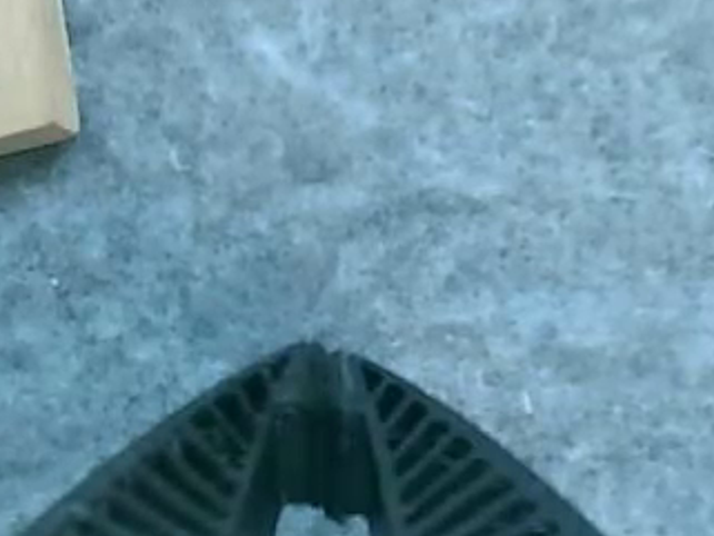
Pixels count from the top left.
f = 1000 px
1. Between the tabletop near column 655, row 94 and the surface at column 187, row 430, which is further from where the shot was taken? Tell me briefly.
The tabletop near column 655, row 94 is deeper.
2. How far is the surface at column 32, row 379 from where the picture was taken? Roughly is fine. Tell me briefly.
0.14 m or so.
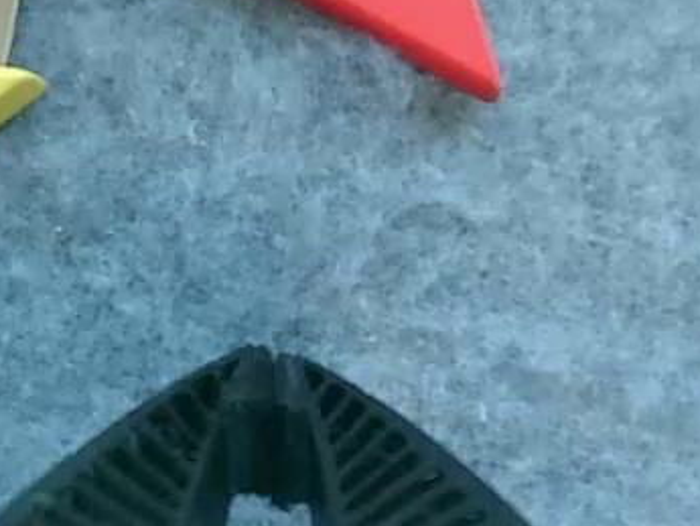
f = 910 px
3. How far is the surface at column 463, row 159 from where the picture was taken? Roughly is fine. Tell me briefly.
0.14 m or so.
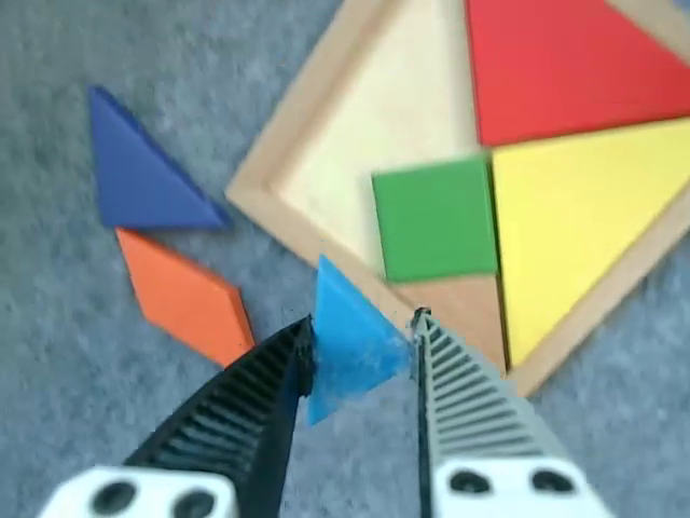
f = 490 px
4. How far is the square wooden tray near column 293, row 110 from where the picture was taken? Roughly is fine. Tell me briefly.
0.16 m or so.
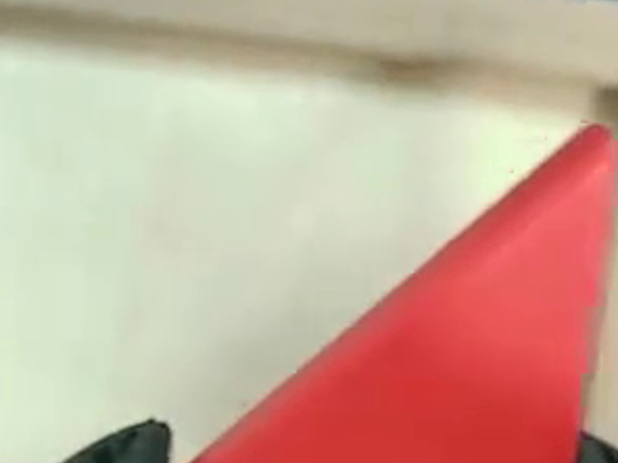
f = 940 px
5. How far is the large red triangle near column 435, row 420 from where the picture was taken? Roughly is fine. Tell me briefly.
0.10 m or so.
